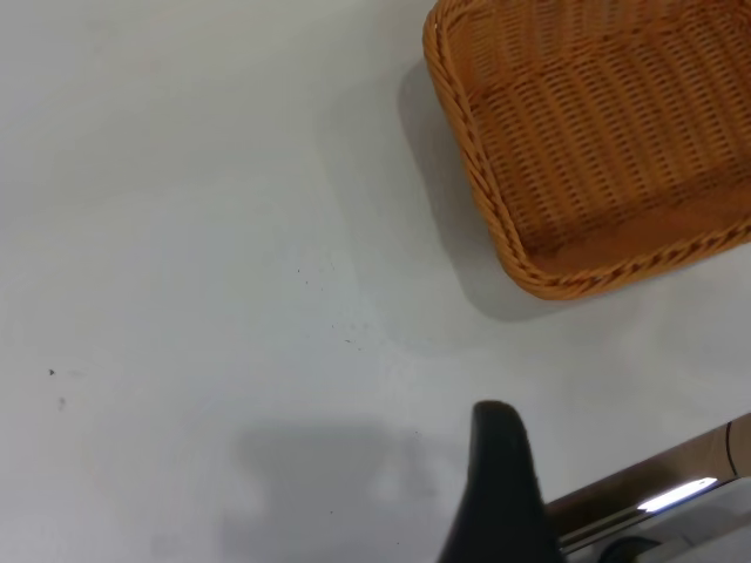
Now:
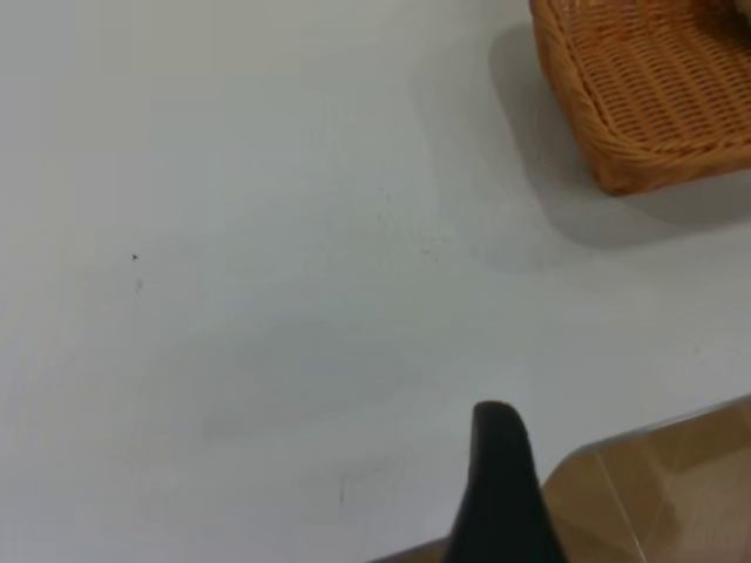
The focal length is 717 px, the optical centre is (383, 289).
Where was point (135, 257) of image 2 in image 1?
[54, 373]
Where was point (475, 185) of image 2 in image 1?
[393, 260]
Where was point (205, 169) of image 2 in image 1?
[111, 262]
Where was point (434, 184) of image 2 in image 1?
[352, 262]
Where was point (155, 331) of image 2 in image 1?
[87, 455]
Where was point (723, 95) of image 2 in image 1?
[634, 153]
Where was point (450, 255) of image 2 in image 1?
[372, 342]
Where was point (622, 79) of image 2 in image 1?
[535, 139]
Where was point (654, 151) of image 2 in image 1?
[563, 284]
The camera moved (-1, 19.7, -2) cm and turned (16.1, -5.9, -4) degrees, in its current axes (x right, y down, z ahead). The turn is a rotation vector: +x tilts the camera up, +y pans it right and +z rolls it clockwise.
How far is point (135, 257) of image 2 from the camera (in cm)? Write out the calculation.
Match in image 1: (54, 373)
Lens distortion: small
Corrected for the turn = (54, 373) rotated by (-16.1, 5.9, 4) degrees = (108, 559)
Shift in y = 559 − 257 = 302 px
Pixels from centre = 559 − 289 = 270 px
Depth = (focal length × move down − pixels from centre × move ahead) ÷ shift = (717 × 19.7 − 270 × (-2)) ÷ 302 = (14124.9 − (-540)) ÷ 302 = 14664.9 ÷ 302 = 48.6 cm
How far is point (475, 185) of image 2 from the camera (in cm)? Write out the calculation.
Match in image 1: (393, 260)
Lens distortion: small
Corrected for the turn = (393, 260) rotated by (-16.1, 5.9, 4) degrees = (464, 469)
Shift in y = 469 − 185 = 284 px
Pixels from centre = 469 − 289 = 180 px
Depth = (focal length × move down − pixels from centre × move ahead) ÷ shift = (717 × 19.7 − 180 × (-2)) ÷ 284 = (14124.9 − (-360)) ÷ 284 = 14484.9 ÷ 284 = 51.0 cm
